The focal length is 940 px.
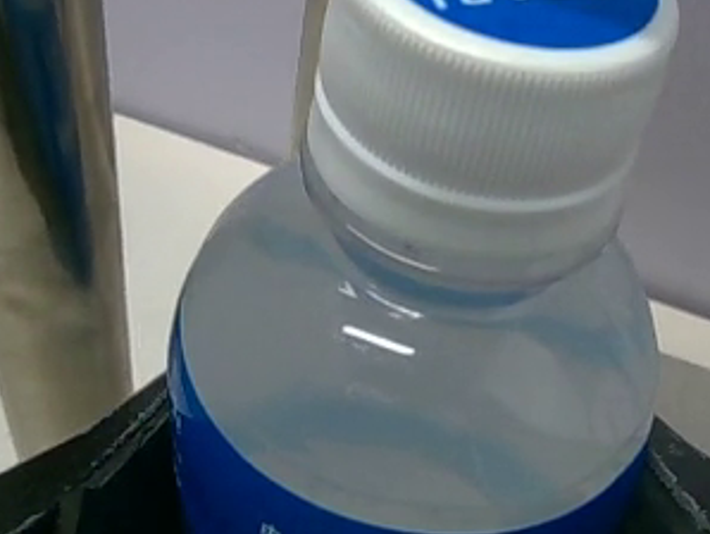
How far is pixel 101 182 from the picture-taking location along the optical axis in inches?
5.52

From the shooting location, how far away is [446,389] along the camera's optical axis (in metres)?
0.095

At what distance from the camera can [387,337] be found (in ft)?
0.316

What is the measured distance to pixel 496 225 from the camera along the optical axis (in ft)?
0.277

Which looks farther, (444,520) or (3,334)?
(3,334)

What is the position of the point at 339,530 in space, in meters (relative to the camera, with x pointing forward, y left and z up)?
(0.096, 0.001, -0.027)

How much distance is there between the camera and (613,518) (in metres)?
0.106

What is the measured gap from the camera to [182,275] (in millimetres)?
450

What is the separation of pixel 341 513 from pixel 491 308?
0.026 meters

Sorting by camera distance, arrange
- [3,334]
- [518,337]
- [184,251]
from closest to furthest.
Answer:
[518,337] → [3,334] → [184,251]

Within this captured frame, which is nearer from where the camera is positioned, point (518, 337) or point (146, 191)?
point (518, 337)

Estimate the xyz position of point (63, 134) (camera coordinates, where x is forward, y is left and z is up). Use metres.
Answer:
(0.126, 0.038, 0.017)

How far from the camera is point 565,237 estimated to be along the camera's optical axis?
0.285 ft

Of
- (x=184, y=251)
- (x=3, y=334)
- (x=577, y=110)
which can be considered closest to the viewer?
(x=577, y=110)

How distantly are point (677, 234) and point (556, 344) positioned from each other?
363 mm

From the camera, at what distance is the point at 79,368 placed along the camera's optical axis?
0.548 feet

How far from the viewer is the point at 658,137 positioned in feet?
1.335

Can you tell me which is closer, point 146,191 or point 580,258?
point 580,258

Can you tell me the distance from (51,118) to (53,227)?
2.1cm

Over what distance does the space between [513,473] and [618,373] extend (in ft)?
0.058

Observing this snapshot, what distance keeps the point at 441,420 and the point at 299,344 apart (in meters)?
0.017

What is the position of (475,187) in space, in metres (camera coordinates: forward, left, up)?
(0.082, -0.011, 0.007)

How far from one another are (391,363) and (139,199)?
0.401 metres
